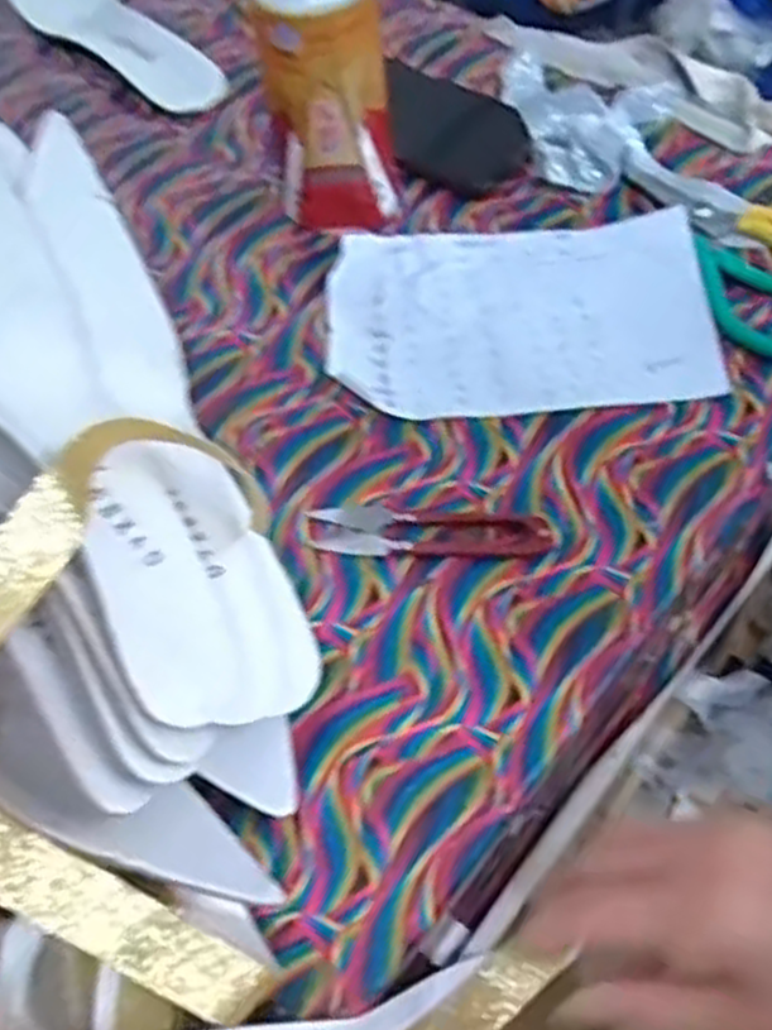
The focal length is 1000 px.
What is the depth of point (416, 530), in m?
0.477
